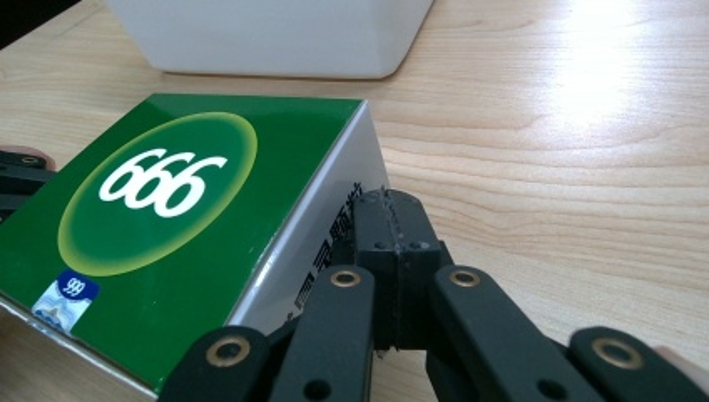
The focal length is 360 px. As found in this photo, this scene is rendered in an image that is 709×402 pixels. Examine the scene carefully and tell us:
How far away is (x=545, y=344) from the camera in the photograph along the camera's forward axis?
5.4 cm

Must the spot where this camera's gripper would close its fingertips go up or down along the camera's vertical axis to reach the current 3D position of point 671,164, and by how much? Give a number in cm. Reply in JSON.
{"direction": "up", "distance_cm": 2.1}

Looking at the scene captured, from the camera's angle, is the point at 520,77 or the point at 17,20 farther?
the point at 17,20

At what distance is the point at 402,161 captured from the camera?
0.18 meters

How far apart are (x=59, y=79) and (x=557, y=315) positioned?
0.45 m

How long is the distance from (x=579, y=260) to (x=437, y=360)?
90 mm

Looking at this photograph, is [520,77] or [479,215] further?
[520,77]

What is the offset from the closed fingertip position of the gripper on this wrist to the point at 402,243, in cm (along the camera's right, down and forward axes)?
(0.2, 0.3, -3.4)

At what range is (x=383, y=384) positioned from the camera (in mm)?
121

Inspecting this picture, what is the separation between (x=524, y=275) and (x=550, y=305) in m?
0.01

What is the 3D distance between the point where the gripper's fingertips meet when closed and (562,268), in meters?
0.07

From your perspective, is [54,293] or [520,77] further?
[520,77]

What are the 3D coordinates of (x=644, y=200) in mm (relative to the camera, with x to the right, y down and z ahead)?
(116, 0, 144)

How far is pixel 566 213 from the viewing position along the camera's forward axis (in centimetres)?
14.7

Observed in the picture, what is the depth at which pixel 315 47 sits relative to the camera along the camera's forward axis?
0.728ft

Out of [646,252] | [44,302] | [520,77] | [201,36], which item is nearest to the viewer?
[44,302]

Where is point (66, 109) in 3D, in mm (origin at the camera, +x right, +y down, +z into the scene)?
(-242, -76, 303)

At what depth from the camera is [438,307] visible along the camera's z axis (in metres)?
0.07

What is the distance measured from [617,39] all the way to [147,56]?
327 mm

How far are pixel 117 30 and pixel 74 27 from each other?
9.0 centimetres

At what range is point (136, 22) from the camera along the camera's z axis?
0.854 ft

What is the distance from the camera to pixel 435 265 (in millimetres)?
77

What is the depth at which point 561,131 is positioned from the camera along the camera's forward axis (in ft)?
0.57

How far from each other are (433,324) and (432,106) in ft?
0.51

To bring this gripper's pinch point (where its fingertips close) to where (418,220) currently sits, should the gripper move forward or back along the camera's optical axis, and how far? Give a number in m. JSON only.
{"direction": "back", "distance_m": 0.023}

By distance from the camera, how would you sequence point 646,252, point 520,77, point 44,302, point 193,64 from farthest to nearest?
point 193,64 > point 520,77 > point 646,252 > point 44,302

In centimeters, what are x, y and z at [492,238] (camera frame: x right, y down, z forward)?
(5.6, 1.5, 14.7)
